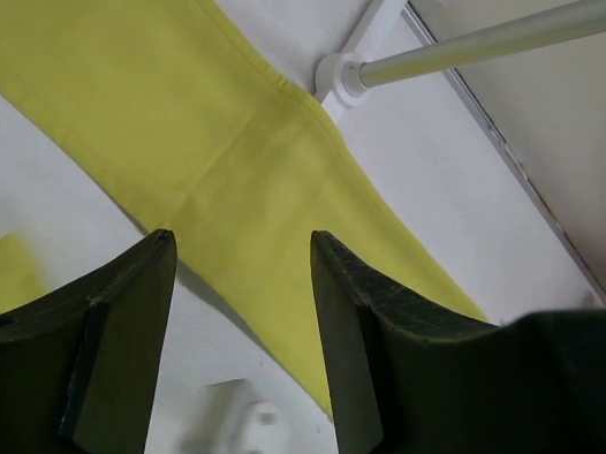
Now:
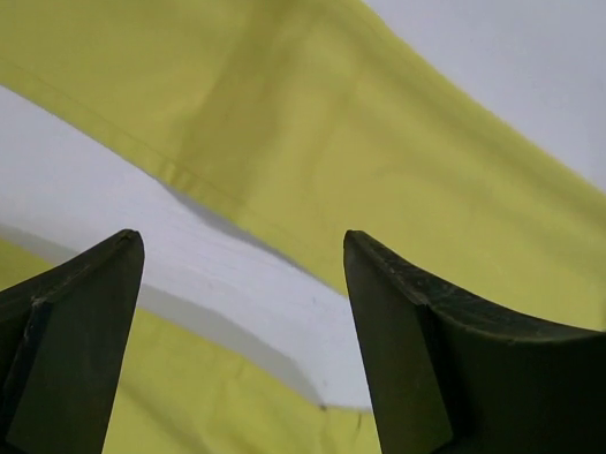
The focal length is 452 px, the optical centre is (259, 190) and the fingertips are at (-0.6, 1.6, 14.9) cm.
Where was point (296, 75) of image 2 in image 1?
[281, 171]
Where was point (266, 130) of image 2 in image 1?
[252, 210]
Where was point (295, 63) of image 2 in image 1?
[281, 161]
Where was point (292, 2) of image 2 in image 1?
[286, 114]
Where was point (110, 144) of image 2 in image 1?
[116, 196]
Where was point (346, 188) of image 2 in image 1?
[302, 270]
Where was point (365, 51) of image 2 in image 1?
[332, 162]
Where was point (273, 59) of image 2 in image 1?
[265, 154]
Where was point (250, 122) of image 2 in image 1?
[240, 201]
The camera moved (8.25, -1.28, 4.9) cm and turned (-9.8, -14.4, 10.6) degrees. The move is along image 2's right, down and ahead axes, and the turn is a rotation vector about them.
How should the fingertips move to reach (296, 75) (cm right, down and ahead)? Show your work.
In image 1: (281, 171)
Lens distortion: small
With the camera's turn undone = (281, 171) rotated by (9.8, 14.4, -10.6) degrees = (389, 75)
Parallax in x = 389 − 296 = 93 px
Pixels from centre = 389 − 259 = 130 px
Depth = (focal length × move right − pixels from centre × move ahead) / parallax = (452 × 8.25 − 130 × 4.9) / 93 = (3729 − 637) / 93 = 3092 / 93 = 33.2 cm
Right of the camera = (x − centre x) × depth / focal length = (296 − 259) × 33.2 / 452 = 2.7 cm
Down from the camera = (y − centre y) × depth / focal length = (75 − 190) × 33.2 / 452 = -8.4 cm
From the fingertips = (right, down, depth) − fingertips = (2.7, -8.4, 33.2) − (-0.6, 1.6, 14.9) = (3.3, -10.0, 18.3) cm
Would the fingertips close on that exact spot? no
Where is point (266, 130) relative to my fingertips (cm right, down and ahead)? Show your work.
In image 1: (252, 210)
Lens distortion: small
With the camera's turn undone = (252, 210) rotated by (9.8, 14.4, -10.6) degrees = (364, 122)
Parallax in x = 364 − 266 = 98 px
Pixels from centre = 364 − 259 = 105 px
Depth = (focal length × move right − pixels from centre × move ahead) / parallax = (452 × 8.25 − 105 × 4.9) / 98 = (3729 − 514.5) / 98 = 3214.5 / 98 = 32.8 cm
Right of the camera = (x − centre x) × depth / focal length = (266 − 259) × 32.8 / 452 = 0.5 cm
Down from the camera = (y − centre y) × depth / focal length = (130 − 190) × 32.8 / 452 = -4.4 cm
From the fingertips = (right, down, depth) − fingertips = (0.5, -4.4, 32.8) − (-0.6, 1.6, 14.9) = (1.1, -6.0, 17.9) cm
Would the fingertips close on that exact spot? no
